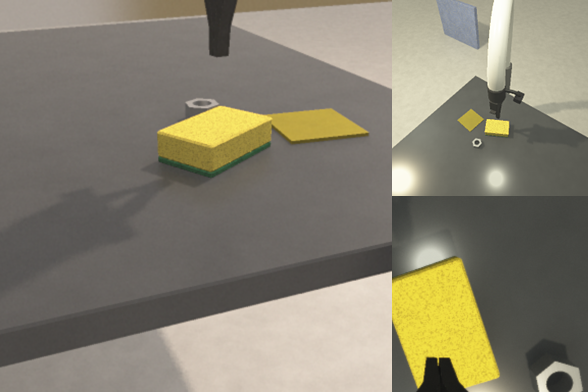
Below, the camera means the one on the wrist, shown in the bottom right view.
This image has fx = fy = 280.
The nut at x=561, y=387 — depth? A rough figure will do.
About 12 in
What distance is the sponge at x=440, y=321 from the camera at? A rough figure will do.
About 10 in
For the log: distance between the nut at x=561, y=387 and the sponge at x=440, y=321? A rough figure will do.
About 6 in
